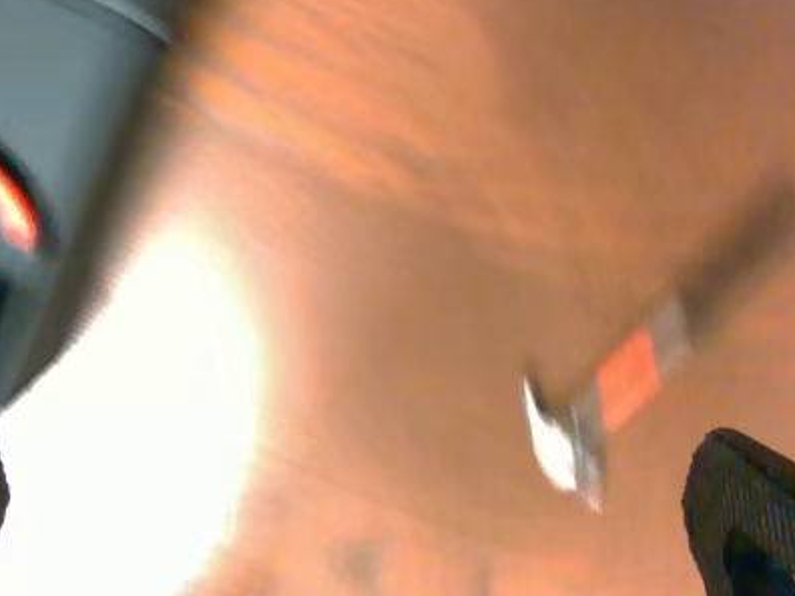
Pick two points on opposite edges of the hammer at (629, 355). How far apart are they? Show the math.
Physical size ≈ 18.7 cm
Opposite edges: (542, 469), (756, 191)
Size in the image = √((756 − 542)² + (469 − 191)²) = 351 px
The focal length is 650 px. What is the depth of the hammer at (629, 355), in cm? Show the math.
Depth = focal length × physical size ÷ size in the image = 650 × 18.7 ÷ 351 = 34.6 cm
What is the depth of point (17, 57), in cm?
32.4
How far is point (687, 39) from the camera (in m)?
0.325
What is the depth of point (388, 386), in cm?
35.6
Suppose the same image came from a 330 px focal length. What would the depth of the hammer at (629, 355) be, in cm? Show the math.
Depth = focal length × physical size ÷ size in the image = 330 × 18.7 ÷ 351 = 17.6 cm
